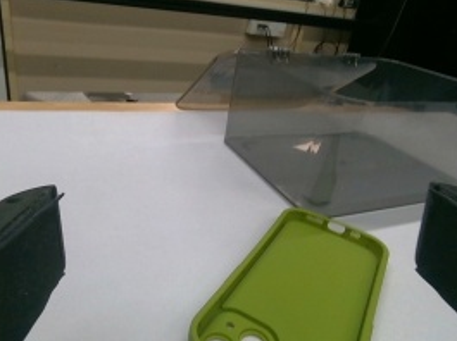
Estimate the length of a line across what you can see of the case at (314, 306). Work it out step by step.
Actual size ~ 8.4 cm
Edge pixels: (220, 286), (374, 320)
Size in pixels = sqrt((374 - 220)**2 + (320 - 286)**2) = 158 px
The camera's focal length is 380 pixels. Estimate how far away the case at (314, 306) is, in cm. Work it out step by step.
Distance = focal length * actual size / size in pixels = 380 * 8.4 / 158 = 20.2 cm
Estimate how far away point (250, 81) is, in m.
0.349
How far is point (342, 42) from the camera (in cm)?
168.7
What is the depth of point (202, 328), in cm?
18.7
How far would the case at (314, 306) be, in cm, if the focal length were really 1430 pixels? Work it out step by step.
Distance = focal length * actual size / size in pixels = 1430 * 8.4 / 158 = 76.0 cm
